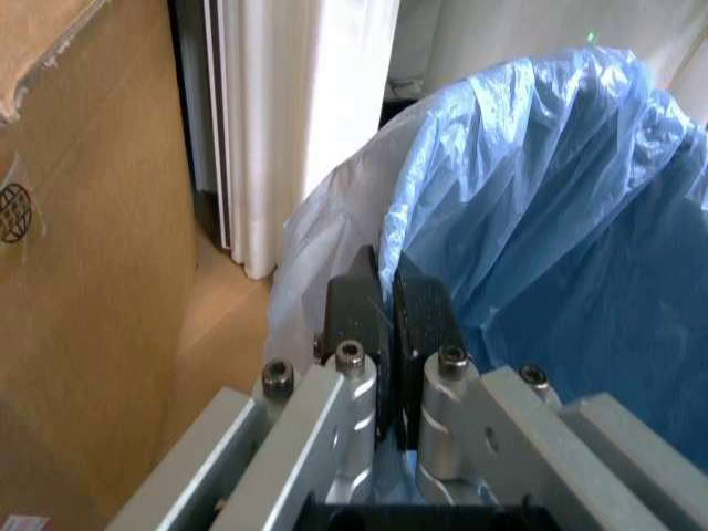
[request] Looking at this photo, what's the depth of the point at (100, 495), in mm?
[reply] Roughly 321 millimeters from the viewpoint.
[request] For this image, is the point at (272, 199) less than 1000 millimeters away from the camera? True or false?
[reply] True
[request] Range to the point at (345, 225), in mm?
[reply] That's 160 millimeters.
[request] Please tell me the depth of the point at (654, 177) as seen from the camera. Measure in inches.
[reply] About 8 inches from the camera.
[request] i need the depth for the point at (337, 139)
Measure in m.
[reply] Roughly 0.49 meters from the viewpoint.
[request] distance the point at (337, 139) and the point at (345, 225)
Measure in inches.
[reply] Around 14 inches.
